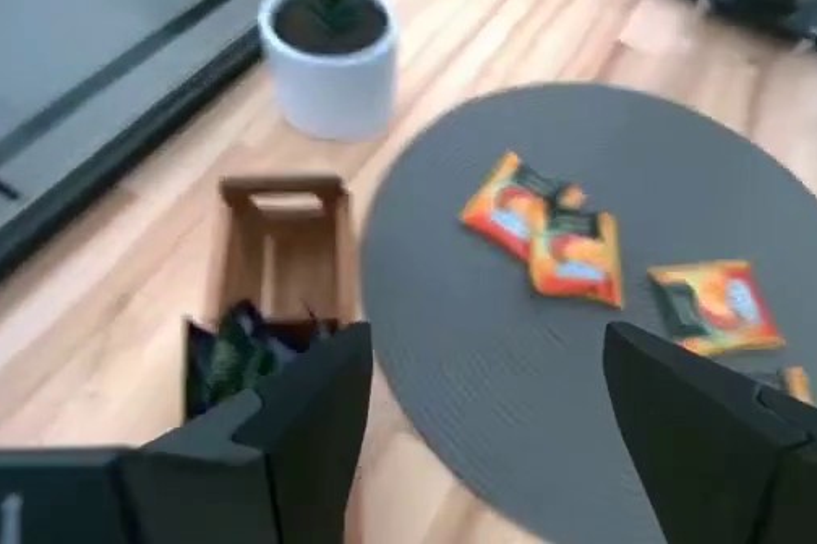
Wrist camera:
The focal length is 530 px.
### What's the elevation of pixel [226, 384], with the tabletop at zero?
7.2 cm

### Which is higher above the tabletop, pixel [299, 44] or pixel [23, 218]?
pixel [299, 44]

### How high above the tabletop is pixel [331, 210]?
4.3 cm

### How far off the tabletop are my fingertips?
20.9 cm

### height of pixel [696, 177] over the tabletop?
0.0 cm

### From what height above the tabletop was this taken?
31.1 cm

